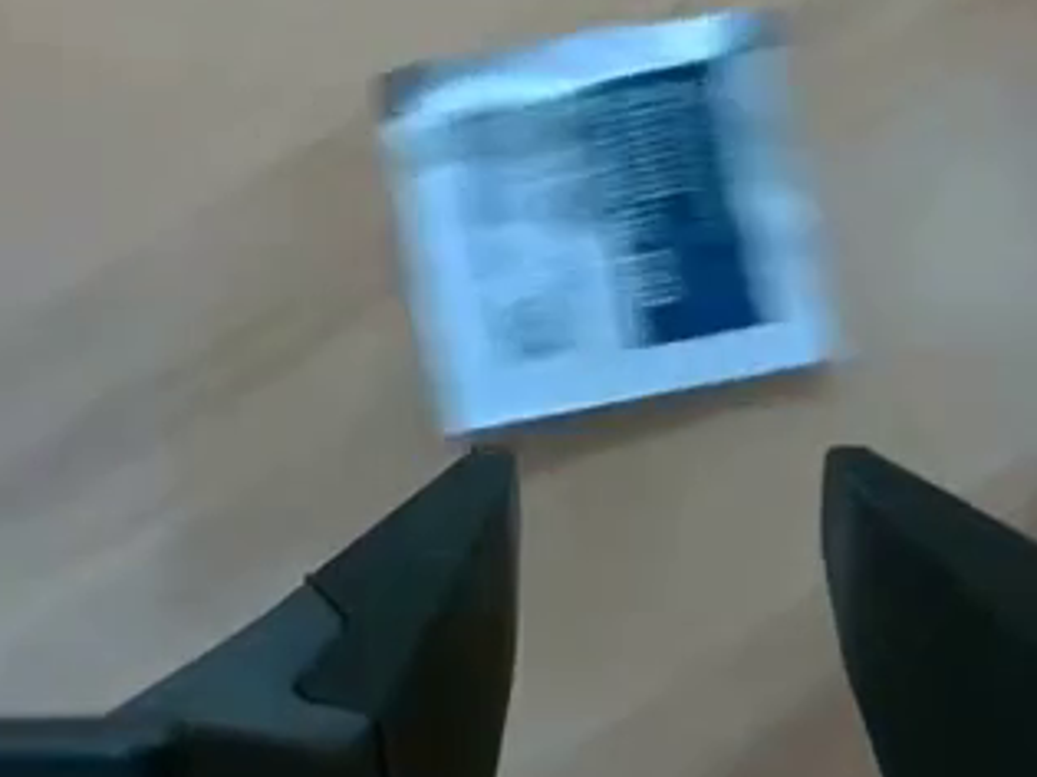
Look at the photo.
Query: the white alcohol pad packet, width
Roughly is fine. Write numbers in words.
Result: Six centimetres
